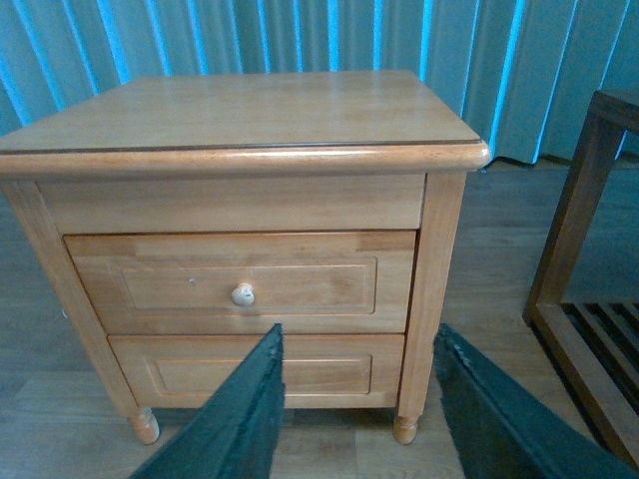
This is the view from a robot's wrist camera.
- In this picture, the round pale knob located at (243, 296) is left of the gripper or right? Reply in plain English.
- Horizontally, the round pale knob located at (243, 296) is offset from the gripper to the left.
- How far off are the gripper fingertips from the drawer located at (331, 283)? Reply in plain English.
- The drawer located at (331, 283) is located 34.2 centimeters from the end effector's fingertips.
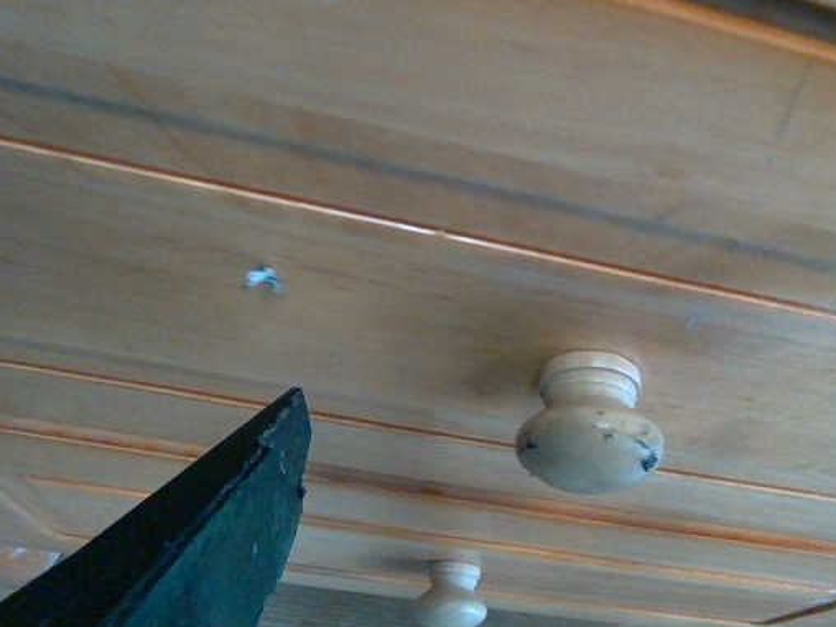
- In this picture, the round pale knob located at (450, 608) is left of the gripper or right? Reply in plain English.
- Horizontally, the round pale knob located at (450, 608) is offset from the gripper to the left.
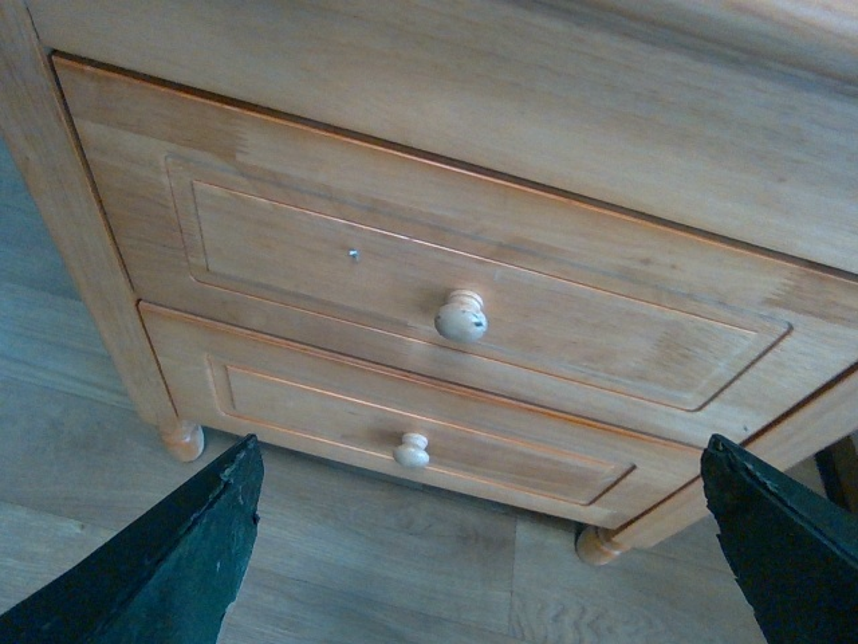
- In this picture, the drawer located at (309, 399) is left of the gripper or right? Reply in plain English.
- Horizontally, the drawer located at (309, 399) is offset from the gripper to the left.
